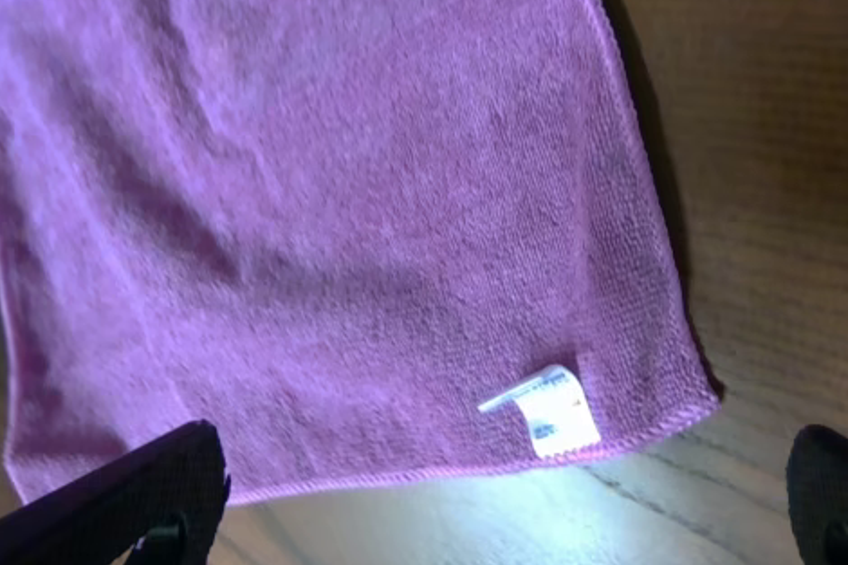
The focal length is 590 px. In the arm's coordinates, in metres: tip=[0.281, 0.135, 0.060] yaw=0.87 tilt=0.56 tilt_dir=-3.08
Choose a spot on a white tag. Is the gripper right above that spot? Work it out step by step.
White tag: pixel (547, 396)
Spot straight below the gripper: (600, 379)
Gap right in the image ≈ -0.016 m
Gap up in the image ≈ -0.007 m
Image right, in the arm's axes = (cos(yaw), sin(yaw)) = (cos(0.87), sin(0.87)) = (0.645, 0.764)
Image up, in the arm's axes = (-sin(yaw), cos(yaw)) = (-0.764, 0.645)
Move = gap right * image right + gap up * image up = -0.016 * (0.645, 0.764) + (-0.007) * (-0.764, 0.645) = (-0.005, -0.017) m
New position = tip + move = (0.281, 0.135) + (-0.005, -0.017) = (0.276, 0.118) m
Distance to move = sqrt((-0.005)^2 + (-0.017)^2) = 0.018 m
Lined up (within 0.02 m)? 0.018 < 0.02, so yes
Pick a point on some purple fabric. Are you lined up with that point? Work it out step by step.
Purple fabric: pixel (327, 215)
Spot straight below the gripper: (600, 379)
Gap right in the image ≈ -0.093 m
Gap up in the image ≈ 0.045 m
Image right, in the arm's axes = (cos(yaw), sin(yaw)) = (cos(0.87), sin(0.87)) = (0.645, 0.764)
Image up, in the arm's axes = (-sin(yaw), cos(yaw)) = (-0.764, 0.645)
Move = gap right * image right + gap up * image up = -0.093 * (0.645, 0.764) + 0.045 * (-0.764, 0.645) = (-0.094, -0.042) m
New position = tip + move = (0.281, 0.135) + (-0.094, -0.042) = (0.187, 0.093) m
Distance to move = sqrt((-0.094)^2 + (-0.042)^2) = 0.103 m
Lined up (within 0.02 m)? 0.103 >= 0.02, so no
